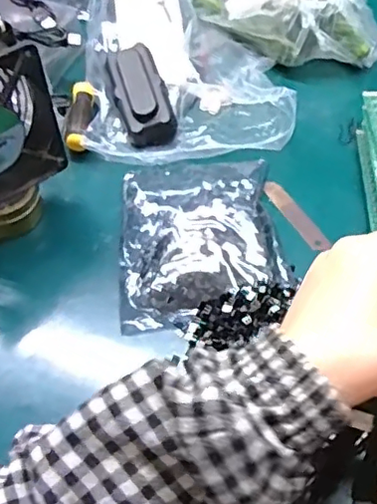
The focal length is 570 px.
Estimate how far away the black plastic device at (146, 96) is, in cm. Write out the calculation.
Edge pixels: (127, 48), (156, 148)
Physical size ≈ 10.4 cm
Size in the image = sqrt((156 - 127)^2 + (148 - 48)^2) = 104 px
Depth = focal length * physical size / size in the image = 570 * 10.4 / 104 = 57.0 cm
